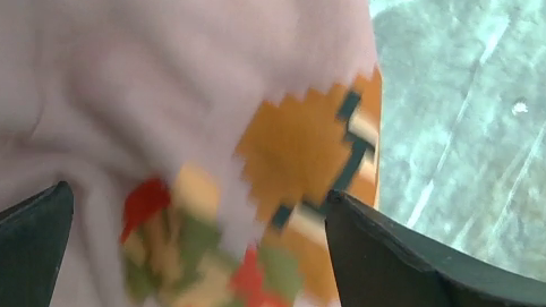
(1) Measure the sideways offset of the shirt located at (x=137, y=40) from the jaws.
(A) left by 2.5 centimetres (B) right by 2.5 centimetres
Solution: (A) left by 2.5 centimetres
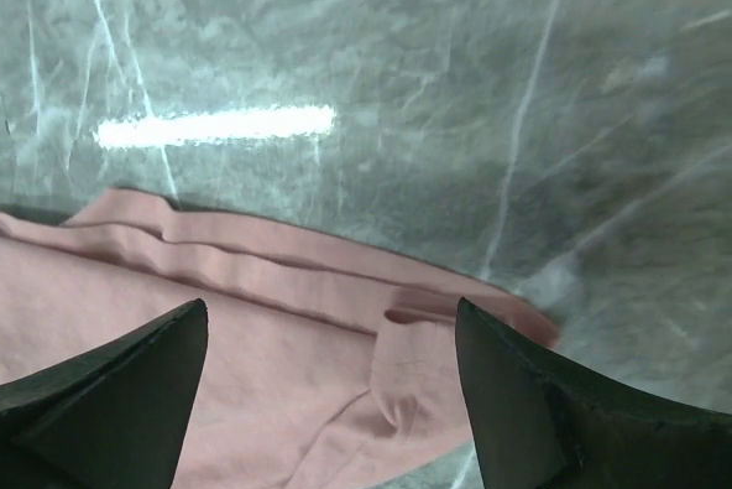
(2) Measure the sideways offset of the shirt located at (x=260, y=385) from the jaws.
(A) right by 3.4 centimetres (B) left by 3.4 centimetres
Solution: (B) left by 3.4 centimetres
